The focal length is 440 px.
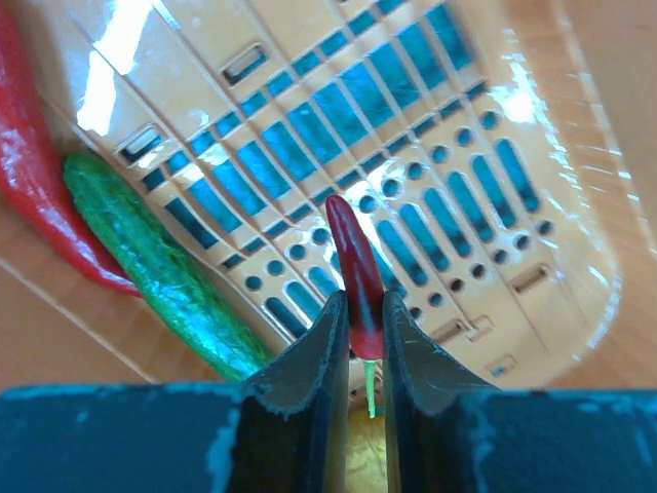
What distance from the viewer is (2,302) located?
0.189 metres

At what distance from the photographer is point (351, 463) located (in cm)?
26.6

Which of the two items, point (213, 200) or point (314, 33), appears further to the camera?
point (213, 200)

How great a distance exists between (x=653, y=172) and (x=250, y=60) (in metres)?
0.189

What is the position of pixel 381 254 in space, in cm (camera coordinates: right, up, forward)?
(3.1, -0.4, 25.6)

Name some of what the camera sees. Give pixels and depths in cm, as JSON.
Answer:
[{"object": "long red pepper", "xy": [16, 154], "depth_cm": 19.4}, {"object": "green cucumber", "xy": [160, 269], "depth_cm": 21.6}, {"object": "small red chili pepper", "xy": [356, 272], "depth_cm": 13.3}]

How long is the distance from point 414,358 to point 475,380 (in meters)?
0.014

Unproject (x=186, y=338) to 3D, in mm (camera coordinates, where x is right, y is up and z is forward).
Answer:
(-71, -46, 230)

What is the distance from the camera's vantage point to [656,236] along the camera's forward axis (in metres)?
0.211

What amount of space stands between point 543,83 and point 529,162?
1.66 inches

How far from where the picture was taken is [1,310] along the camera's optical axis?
186mm

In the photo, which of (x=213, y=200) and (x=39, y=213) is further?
(x=213, y=200)

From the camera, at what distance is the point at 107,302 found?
0.764ft

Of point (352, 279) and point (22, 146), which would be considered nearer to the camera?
point (352, 279)

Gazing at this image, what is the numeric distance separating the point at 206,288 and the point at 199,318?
15 millimetres

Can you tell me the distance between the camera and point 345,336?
11.0 cm

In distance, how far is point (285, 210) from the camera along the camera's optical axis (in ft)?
0.790

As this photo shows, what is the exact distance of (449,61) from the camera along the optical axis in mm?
215
